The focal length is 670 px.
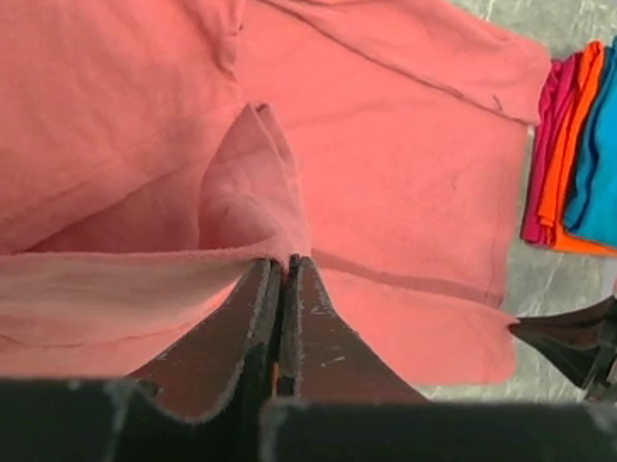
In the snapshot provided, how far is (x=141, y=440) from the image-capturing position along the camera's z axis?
4.1 cm

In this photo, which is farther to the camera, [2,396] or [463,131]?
[463,131]

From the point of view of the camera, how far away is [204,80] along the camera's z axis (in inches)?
14.84

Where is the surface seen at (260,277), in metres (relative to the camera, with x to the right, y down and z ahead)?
(-0.009, 0.009, 0.126)

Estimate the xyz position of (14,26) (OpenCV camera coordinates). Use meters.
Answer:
(-0.137, -0.096, 0.305)

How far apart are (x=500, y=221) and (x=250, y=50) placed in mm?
342

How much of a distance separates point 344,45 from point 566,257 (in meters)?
0.44

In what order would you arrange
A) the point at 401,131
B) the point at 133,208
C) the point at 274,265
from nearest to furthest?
the point at 274,265 → the point at 133,208 → the point at 401,131

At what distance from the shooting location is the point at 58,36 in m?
0.32

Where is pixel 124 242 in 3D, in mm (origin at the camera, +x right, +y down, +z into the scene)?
(-98, 6, 358)

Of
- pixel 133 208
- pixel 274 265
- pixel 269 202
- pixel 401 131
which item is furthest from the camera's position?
pixel 401 131

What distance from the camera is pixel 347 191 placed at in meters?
0.48

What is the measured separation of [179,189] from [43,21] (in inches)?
4.47

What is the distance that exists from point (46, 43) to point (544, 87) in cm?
50.5

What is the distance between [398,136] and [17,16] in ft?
0.97

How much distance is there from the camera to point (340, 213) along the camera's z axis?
1.565 ft

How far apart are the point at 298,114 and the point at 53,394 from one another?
0.41 meters

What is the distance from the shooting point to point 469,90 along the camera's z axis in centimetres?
57.1

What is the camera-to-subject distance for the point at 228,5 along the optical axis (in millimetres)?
368

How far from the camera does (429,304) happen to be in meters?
0.56

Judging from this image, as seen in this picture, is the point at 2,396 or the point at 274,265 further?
the point at 274,265

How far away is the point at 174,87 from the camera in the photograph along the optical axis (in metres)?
0.36

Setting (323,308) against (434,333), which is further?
(434,333)
